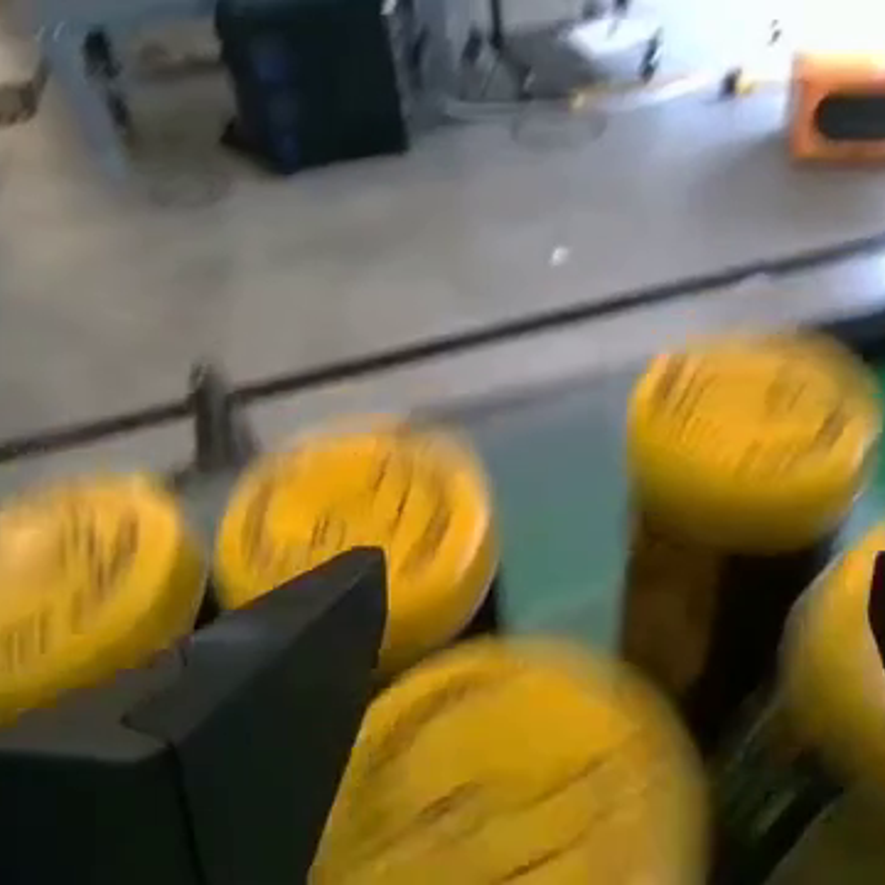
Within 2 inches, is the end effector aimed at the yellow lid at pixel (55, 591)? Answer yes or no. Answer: no
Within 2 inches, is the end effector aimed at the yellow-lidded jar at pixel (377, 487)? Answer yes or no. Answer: yes
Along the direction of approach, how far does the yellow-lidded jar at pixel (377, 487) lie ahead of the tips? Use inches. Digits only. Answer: 1.5
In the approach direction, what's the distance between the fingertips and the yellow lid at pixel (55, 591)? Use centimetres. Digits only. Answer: 2.0
